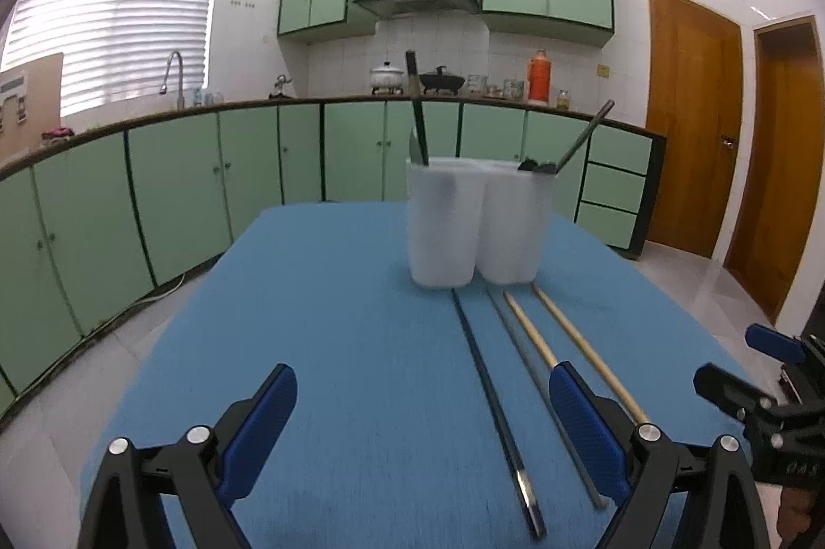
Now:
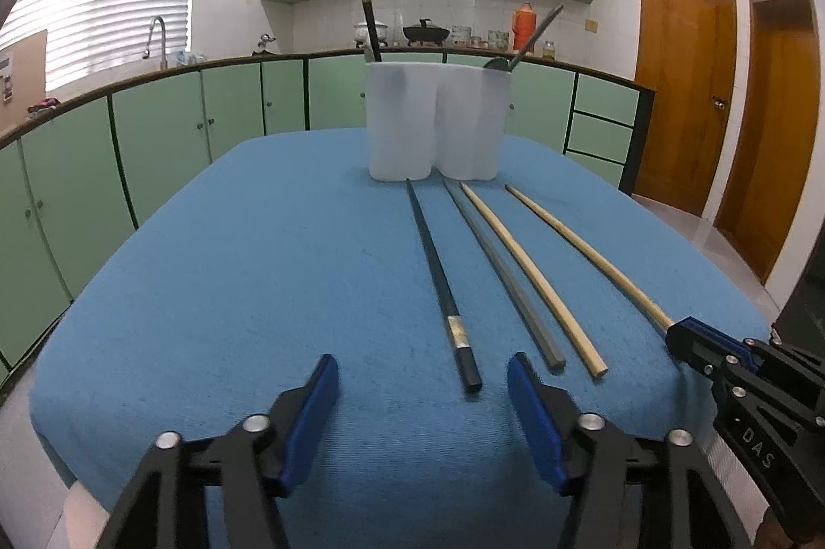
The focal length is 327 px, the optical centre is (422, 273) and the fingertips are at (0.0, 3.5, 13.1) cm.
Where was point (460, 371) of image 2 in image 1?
[529, 522]
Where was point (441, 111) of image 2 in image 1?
[486, 216]
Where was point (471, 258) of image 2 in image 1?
[525, 394]
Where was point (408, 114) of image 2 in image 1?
[455, 222]
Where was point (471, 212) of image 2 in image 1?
[520, 335]
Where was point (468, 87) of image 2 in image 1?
[516, 193]
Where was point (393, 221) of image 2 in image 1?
[447, 349]
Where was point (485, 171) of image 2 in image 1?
[525, 272]
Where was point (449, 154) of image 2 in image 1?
[491, 255]
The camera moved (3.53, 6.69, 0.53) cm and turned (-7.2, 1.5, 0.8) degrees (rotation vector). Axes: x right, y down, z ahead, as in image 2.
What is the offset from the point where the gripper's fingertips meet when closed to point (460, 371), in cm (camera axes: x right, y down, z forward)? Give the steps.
Same point in image 1: (529, 522)
Lens distortion: too large to triangulate
Estimated depth ≈ 13.5 cm
Right of the camera ≈ 1.6 cm
Down from the camera ≈ 4.2 cm
Offset = (right, down, depth) − fingertips = (1.6, 4.2, 13.5) − (0.0, 3.5, 13.1) = (1.6, 0.7, 0.4) cm
Between the fingers? yes
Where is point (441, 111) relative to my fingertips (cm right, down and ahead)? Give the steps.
Same point in image 1: (486, 216)
Lens distortion: too large to triangulate
Estimated depth ≈ 29.3 cm
Right of the camera ≈ 1.8 cm
Down from the camera ≈ -16.0 cm
Offset = (right, down, depth) − fingertips = (1.8, -16.0, 29.3) − (0.0, 3.5, 13.1) = (1.8, -19.5, 16.2) cm
Between the fingers? no
